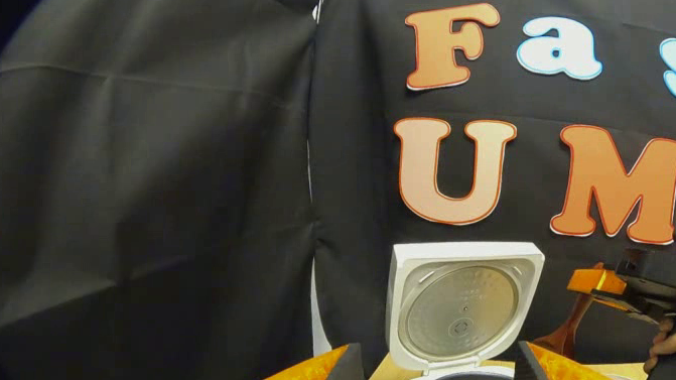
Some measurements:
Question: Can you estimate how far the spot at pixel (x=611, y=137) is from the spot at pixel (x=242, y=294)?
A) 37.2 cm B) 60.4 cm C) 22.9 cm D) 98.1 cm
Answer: D

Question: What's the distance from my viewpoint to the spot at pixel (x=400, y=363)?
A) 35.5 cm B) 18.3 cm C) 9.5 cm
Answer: A

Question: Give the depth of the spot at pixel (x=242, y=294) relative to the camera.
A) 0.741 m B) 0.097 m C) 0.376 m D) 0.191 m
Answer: A

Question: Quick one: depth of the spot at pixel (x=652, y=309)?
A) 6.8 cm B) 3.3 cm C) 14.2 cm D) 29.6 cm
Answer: C

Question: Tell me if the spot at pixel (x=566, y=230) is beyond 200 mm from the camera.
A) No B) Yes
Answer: B

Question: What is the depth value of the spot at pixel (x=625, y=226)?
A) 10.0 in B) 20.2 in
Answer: B

